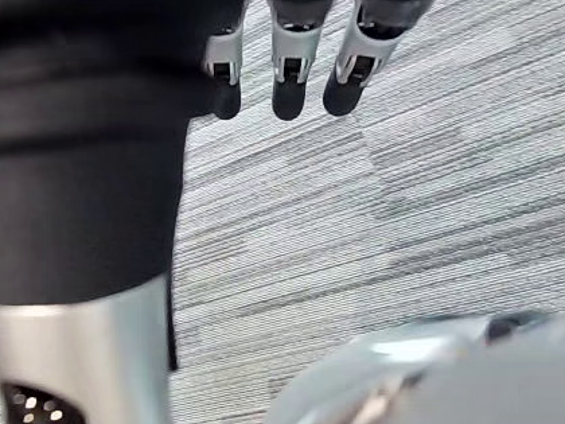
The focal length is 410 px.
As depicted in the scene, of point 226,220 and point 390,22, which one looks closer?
point 390,22

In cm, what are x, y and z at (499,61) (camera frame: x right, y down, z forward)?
(33.6, -23.6, 68.3)

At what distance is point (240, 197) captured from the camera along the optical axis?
72.1 cm

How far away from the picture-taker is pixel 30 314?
4.9 centimetres

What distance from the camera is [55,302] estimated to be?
0.05 metres

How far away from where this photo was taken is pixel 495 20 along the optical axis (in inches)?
27.72

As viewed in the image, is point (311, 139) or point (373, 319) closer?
point (373, 319)

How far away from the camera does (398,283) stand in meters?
0.62

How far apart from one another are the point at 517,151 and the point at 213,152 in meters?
0.49

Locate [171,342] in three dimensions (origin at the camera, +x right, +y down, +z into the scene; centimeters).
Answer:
(-2.0, 2.3, 7.1)

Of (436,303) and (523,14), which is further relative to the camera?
(523,14)

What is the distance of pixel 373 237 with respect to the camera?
0.65m

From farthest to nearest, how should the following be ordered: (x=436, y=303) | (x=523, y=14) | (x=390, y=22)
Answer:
(x=523, y=14) > (x=436, y=303) > (x=390, y=22)

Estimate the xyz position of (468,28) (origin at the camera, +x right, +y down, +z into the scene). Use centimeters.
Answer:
(30.3, -30.2, 71.1)

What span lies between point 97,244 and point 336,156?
0.67 m

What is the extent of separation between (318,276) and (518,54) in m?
0.46

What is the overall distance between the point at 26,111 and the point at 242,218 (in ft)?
2.17

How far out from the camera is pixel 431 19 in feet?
2.40

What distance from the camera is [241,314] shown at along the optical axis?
0.66 m

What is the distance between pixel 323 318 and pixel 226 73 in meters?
0.54

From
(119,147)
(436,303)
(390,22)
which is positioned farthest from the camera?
(436,303)

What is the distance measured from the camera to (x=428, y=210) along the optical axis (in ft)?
2.10

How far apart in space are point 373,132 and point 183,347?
47.9 cm
